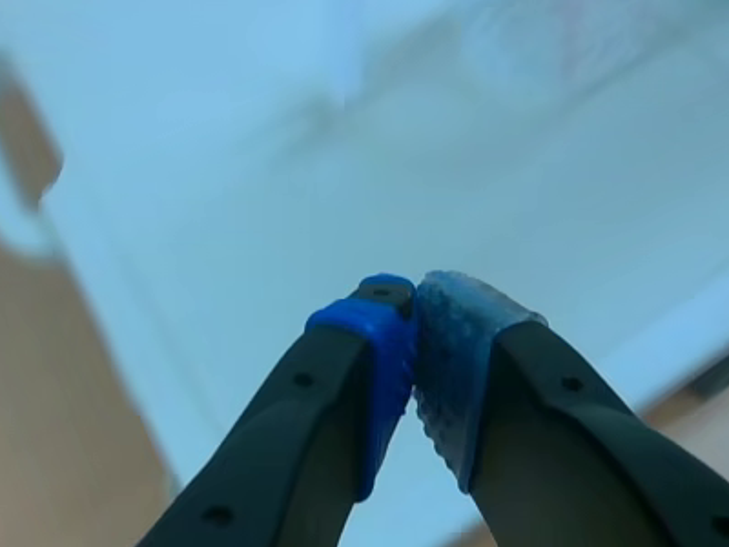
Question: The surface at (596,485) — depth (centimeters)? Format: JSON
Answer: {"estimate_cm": 7.6}

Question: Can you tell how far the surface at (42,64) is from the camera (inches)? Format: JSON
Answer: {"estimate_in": 14.2}

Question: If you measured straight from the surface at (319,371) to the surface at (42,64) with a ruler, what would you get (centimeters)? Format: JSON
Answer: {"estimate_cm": 33.1}

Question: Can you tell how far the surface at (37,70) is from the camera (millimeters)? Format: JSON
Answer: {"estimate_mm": 361}

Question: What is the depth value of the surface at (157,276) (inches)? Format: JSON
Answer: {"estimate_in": 11.6}

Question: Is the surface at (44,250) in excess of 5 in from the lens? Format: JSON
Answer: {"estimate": true}

